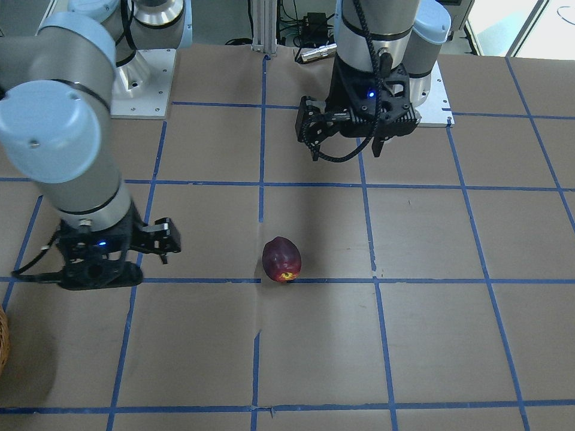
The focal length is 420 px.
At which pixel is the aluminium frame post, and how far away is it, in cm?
(265, 12), 109.0 cm
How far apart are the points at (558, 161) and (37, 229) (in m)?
1.23
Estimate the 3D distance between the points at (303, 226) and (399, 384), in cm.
36.8
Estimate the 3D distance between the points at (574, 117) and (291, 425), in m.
1.08
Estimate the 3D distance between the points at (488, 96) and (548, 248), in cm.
46.5
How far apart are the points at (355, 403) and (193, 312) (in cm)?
34.5
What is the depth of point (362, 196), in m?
0.97
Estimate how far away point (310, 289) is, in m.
0.85
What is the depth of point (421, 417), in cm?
74.2
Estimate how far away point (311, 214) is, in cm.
93.8
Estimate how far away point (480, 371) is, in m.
0.79
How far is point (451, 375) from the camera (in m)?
0.78
